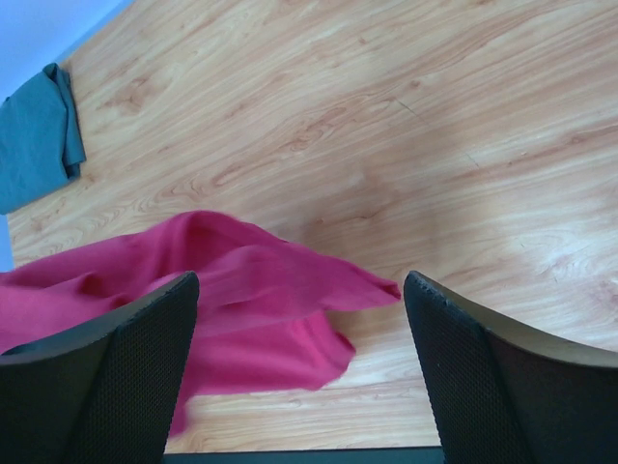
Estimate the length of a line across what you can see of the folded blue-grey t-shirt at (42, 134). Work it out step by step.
Actual size ≈ 22.4 cm
Endpoints: (42, 69), (42, 196)
Apparent size = 196 - 69 = 127 px
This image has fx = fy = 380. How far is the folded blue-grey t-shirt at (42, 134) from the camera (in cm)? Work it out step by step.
Distance = focal length * actual size / apparent size = 380 * 22.4 / 127 = 67.0 cm
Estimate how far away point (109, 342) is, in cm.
8.2
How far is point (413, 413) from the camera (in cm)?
39.2
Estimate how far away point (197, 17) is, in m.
0.538
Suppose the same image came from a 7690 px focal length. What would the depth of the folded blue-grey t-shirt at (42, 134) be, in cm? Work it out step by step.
Distance = focal length * actual size / apparent size = 7690 * 22.4 / 127 = 1356.3 cm
